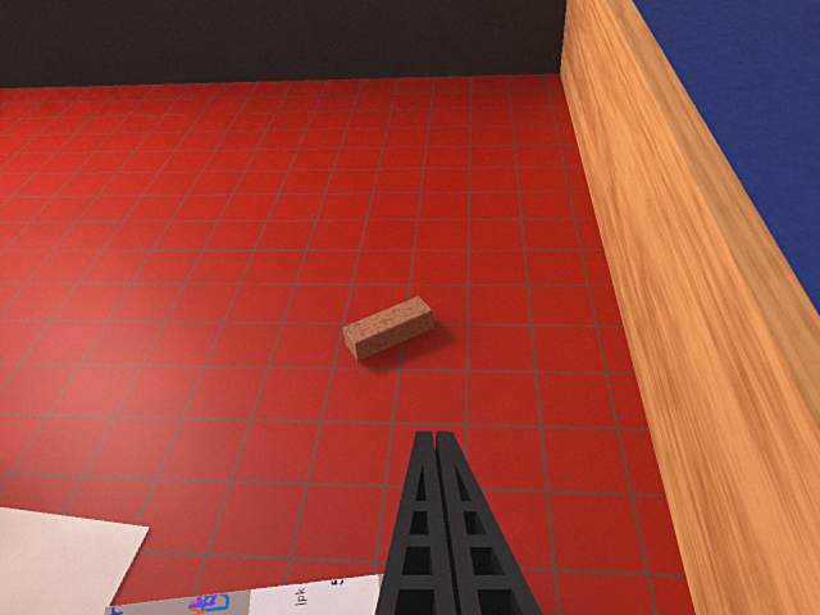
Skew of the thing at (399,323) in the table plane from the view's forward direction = 63 deg
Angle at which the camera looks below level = 41 deg
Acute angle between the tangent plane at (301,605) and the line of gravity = 90 deg
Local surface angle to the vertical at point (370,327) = 89 deg
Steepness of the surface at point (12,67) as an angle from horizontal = 90 deg
